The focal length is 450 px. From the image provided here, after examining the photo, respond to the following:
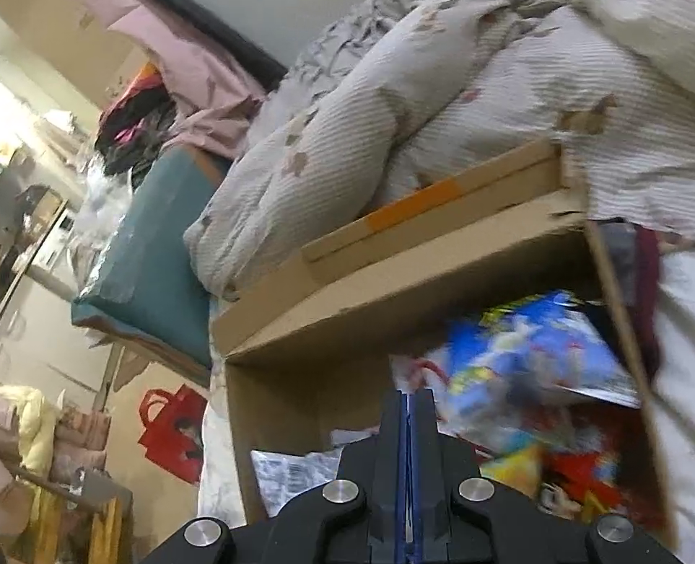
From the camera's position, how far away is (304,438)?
0.38 meters

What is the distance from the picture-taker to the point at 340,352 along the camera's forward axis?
0.36 metres

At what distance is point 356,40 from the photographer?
1103 mm

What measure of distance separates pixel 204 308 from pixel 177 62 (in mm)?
614

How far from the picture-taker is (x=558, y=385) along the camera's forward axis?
189mm

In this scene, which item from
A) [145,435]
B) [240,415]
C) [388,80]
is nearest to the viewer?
[240,415]

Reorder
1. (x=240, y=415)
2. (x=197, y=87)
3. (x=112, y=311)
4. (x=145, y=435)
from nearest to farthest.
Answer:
(x=240, y=415)
(x=112, y=311)
(x=197, y=87)
(x=145, y=435)

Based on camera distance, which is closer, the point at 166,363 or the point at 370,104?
the point at 370,104

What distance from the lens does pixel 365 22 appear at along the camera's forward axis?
1.11 m

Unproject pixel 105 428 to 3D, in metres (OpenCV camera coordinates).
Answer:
(-1.367, 0.788, 2.107)

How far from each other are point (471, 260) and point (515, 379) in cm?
7.6

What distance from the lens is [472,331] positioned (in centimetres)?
24.2

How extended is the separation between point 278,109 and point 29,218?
2.41 m

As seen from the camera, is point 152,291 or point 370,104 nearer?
point 370,104

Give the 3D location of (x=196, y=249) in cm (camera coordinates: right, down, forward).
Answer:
(-24.1, -5.1, 67.9)

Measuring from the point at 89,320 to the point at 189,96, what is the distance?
609mm

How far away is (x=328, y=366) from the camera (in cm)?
38.9

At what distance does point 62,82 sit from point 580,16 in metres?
3.50

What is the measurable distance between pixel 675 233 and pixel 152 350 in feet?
2.33

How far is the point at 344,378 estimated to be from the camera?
390 mm

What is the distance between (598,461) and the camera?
0.21m

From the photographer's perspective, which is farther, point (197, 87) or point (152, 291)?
point (197, 87)

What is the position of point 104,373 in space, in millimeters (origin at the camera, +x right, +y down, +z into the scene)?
(-1563, 559, 2486)
